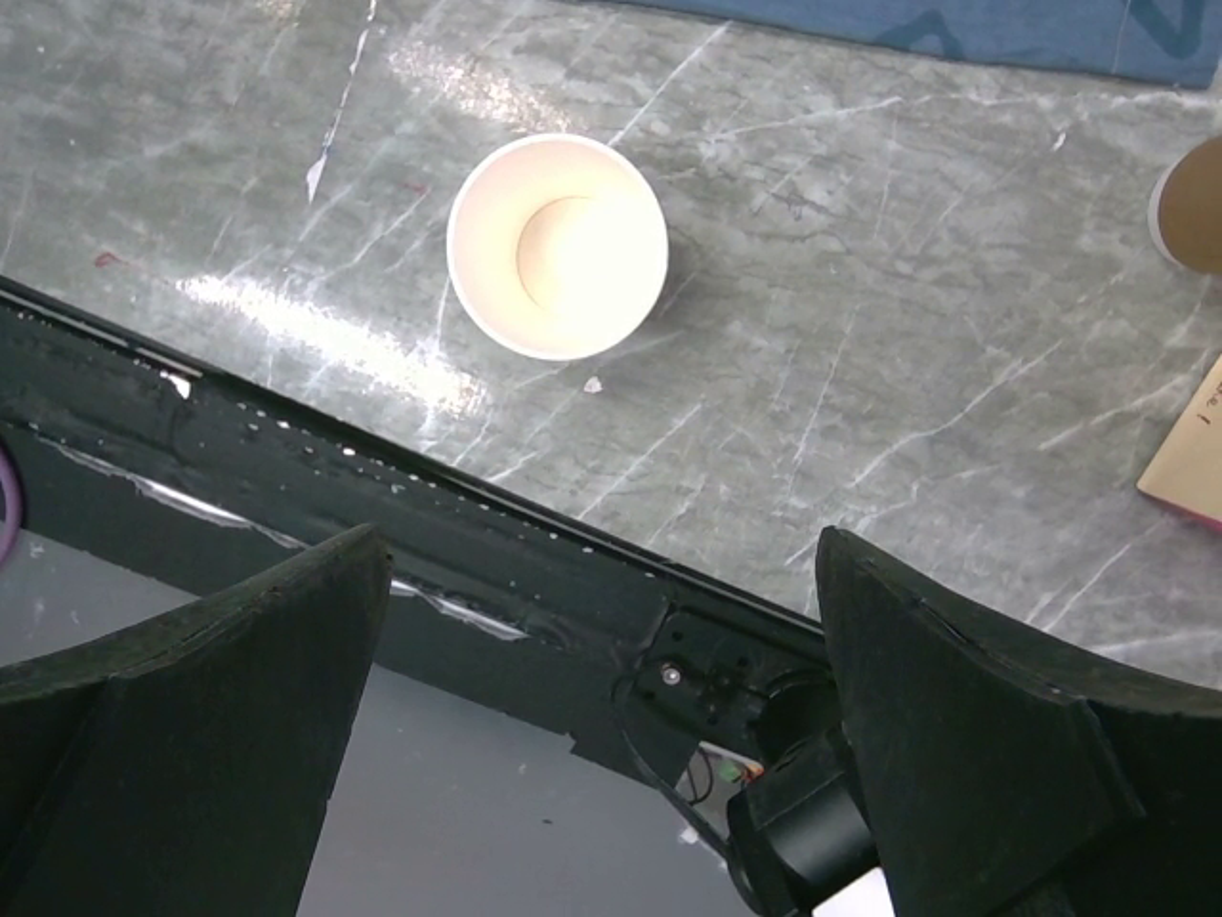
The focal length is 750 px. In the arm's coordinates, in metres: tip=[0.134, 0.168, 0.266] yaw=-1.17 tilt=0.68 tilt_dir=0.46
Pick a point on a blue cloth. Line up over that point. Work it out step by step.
Blue cloth: at (1135, 39)
Where the gripper would land: (645, 393)
Offset right in the picture ≈ 0.235 m
Offset up in the picture ≈ 0.172 m
Picture right, in the arm's axes = (cos(yaw), sin(yaw)) = (cos(-1.17), sin(-1.17)) = (0.390, -0.921)
Picture up, in the arm's axes = (-sin(yaw), cos(yaw)) = (0.921, 0.390)
Move = offset right * picture right + offset up * picture up = 0.235 * (0.390, -0.921) + 0.172 * (0.921, 0.390) = (0.250, -0.149) m
Goal = tip + move = (0.134, 0.168) + (0.250, -0.149) = (0.384, 0.019) m
Distance to move = sqrt(0.250^2 + (-0.149)^2) = 0.291 m
Lined up before the move (within 0.02 m)? 0.291 >= 0.02, so no
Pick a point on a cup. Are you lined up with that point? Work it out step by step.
Cup: at (1186, 201)
Where the gripper would land: (645, 393)
Offset right in the picture ≈ 0.251 m
Offset up in the picture ≈ 0.093 m
Picture right, in the arm's axes = (cos(yaw), sin(yaw)) = (cos(-1.17), sin(-1.17)) = (0.390, -0.921)
Picture up, in the arm's axes = (-sin(yaw), cos(yaw)) = (0.921, 0.390)
Move = offset right * picture right + offset up * picture up = 0.251 * (0.390, -0.921) + 0.093 * (0.921, 0.390) = (0.184, -0.195) m
Goal = tip + move = (0.134, 0.168) + (0.184, -0.195) = (0.318, -0.027) m
Distance to move = sqrt(0.184^2 + (-0.195)^2) = 0.268 m
Lined up (within 0.02 m)? 0.268 >= 0.02, so no
